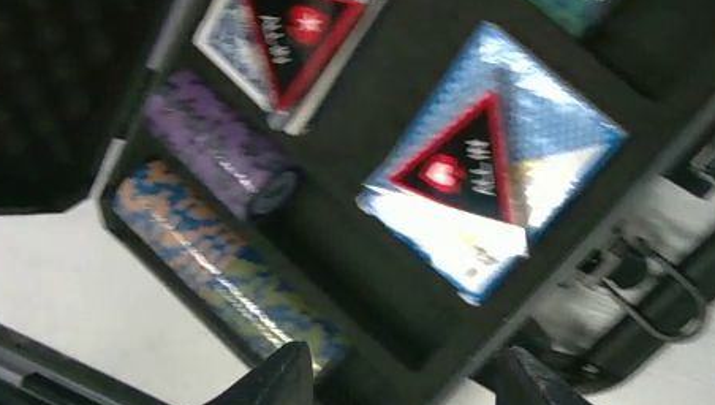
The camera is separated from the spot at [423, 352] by 31.8 centimeters.
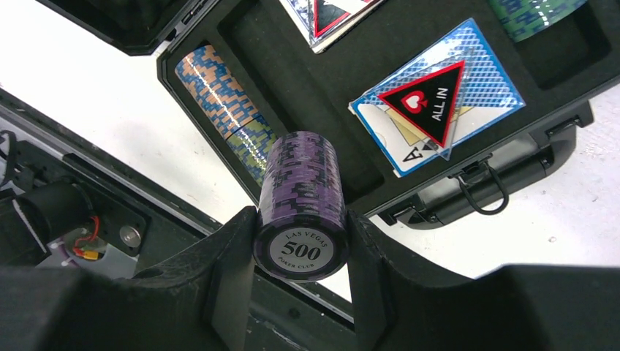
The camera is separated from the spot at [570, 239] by 27.6 centimeters.
